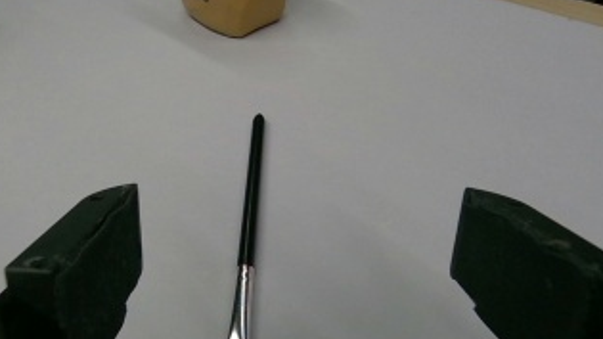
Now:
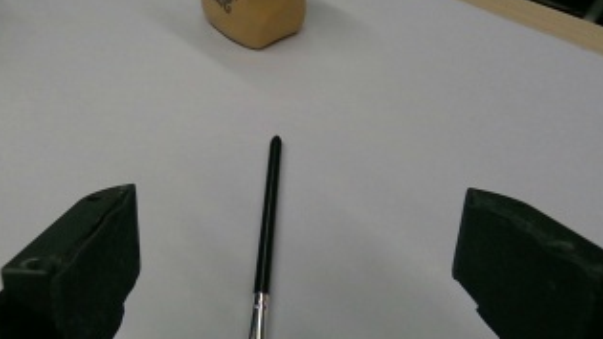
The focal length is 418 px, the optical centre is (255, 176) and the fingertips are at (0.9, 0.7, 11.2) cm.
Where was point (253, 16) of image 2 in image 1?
[231, 1]
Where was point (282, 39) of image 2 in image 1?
[263, 27]
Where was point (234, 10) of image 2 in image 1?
out of view
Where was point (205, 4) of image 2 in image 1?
out of view
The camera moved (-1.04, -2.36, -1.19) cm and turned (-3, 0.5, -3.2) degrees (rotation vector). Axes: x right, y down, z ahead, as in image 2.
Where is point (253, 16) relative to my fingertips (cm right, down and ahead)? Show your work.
Same point in image 1: (231, 1)
Lens distortion: small
Corrected for the turn = (231, 1) rotated by (3, -0.5, 3.2) degrees = (237, -27)
Parallax in y = -27 - 16 = -43 px
Pixels from centre = -27 - 176 = -203 px
Depth = (focal length * move down - pixels from centre * move ahead) / parallax = (418 * (-2.36) - (-203) * (-1.19)) / (-43) = (-986.48 - 241.57) / (-43) = -1228.05 / (-43) = 28.6 cm
Right of the camera = (x - centre x) * depth / focal length = (253 - 255) * 28.6 / 418 = -0.1 cm
Down from the camera = (y - centre y) * depth / focal length = (16 - 176) * 28.6 / 418 = -10.9 cm
Offset = (right, down, depth) - fingertips = (-0.1, -10.9, 28.6) - (0.9, 0.7, 11.2) = (-1.0, -11.6, 17.4) cm
If I closed now, would that point be between the fingertips? no
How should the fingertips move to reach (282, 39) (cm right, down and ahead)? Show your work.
Same point in image 1: (263, 27)
Lens distortion: small
Corrected for the turn = (263, 27) rotated by (3, -0.5, 3.2) degrees = (269, 2)
Parallax in y = 2 - 39 = -37 px
Pixels from centre = 2 - 176 = -174 px
Depth = (focal length * move down - pixels from centre * move ahead) / parallax = (418 * (-2.36) - (-174) * (-1.19)) / (-37) = (-986.48 - 207.06) / (-37) = -1193.54 / (-37) = 32.3 cm
Right of the camera = (x - centre x) * depth / focal length = (282 - 255) * 32.3 / 418 = 2.1 cm
Down from the camera = (y - centre y) * depth / focal length = (39 - 176) * 32.3 / 418 = -10.6 cm
Offset = (right, down, depth) - fingertips = (2.1, -10.6, 32.3) - (0.9, 0.7, 11.2) = (1.2, -11.3, 21.1) cm
If I closed now, would that point be between the fingertips? no
